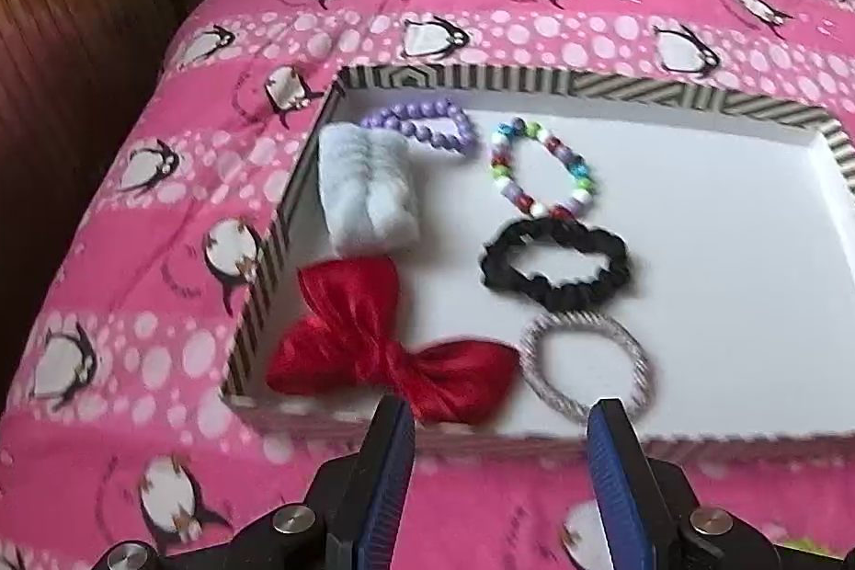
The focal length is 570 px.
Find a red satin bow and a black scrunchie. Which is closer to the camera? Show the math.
Red satin bow: pixel (344, 341), depth ≈ 23.8 cm
Black scrunchie: pixel (574, 296), depth ≈ 26.3 cm
Depths: 23.8 < 26.3
Answer: red satin bow
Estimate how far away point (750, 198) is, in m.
0.321
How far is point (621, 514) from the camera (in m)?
0.087
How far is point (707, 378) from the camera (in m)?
0.254
